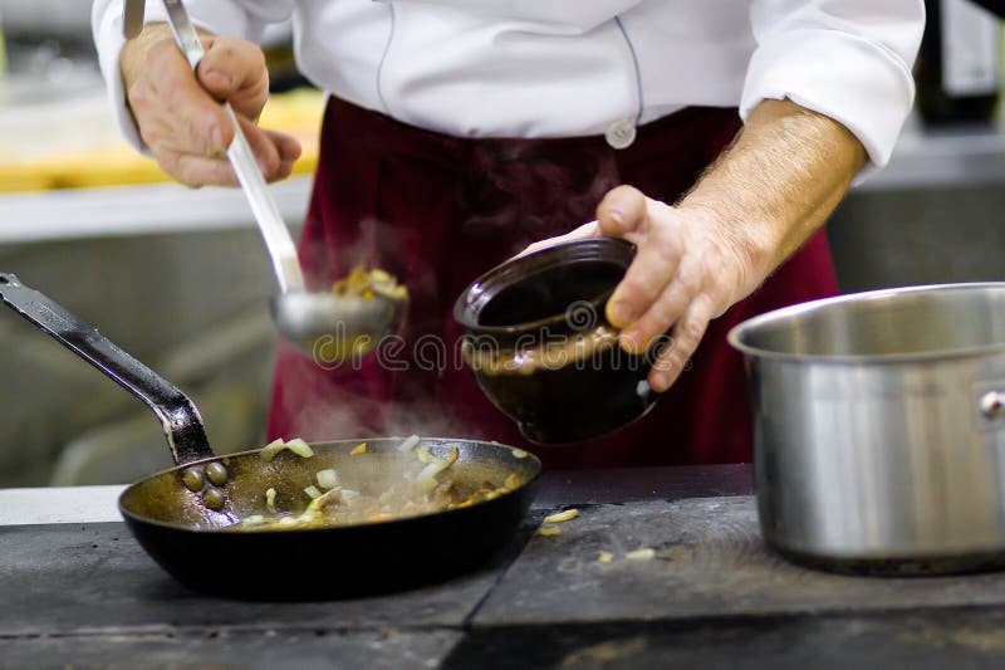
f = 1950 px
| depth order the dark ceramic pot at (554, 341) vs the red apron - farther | red apron |
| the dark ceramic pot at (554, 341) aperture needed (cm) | 11 |
